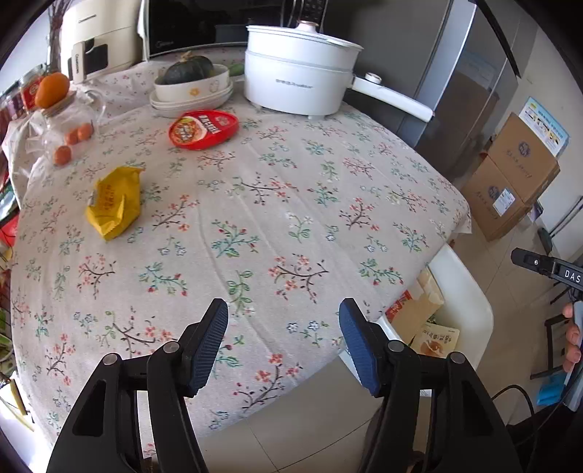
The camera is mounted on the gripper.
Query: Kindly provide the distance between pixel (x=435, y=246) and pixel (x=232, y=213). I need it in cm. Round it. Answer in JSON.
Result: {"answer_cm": 26}
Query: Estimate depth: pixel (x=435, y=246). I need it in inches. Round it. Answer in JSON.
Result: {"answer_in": 10}
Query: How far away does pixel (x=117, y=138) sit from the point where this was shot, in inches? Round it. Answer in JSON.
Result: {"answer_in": 11}
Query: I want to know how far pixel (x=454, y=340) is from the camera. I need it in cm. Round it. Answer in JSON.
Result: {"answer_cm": 31}
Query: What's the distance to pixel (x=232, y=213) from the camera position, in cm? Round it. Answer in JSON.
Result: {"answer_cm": 23}
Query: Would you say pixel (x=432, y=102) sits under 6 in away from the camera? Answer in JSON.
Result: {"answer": false}
